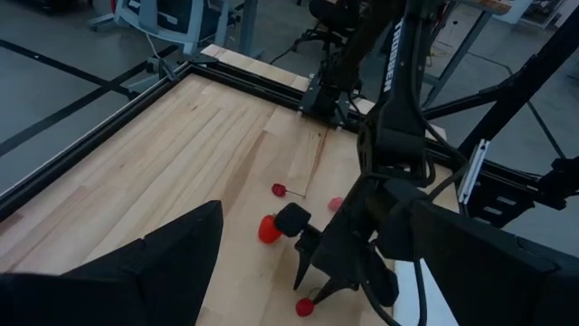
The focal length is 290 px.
remaining gripper advance to the small red cherry at x=268, y=234	31 centimeters
the small red cherry at x=268, y=234 in-plane fingertip correction	left: 5 centimeters, down: 21 centimeters
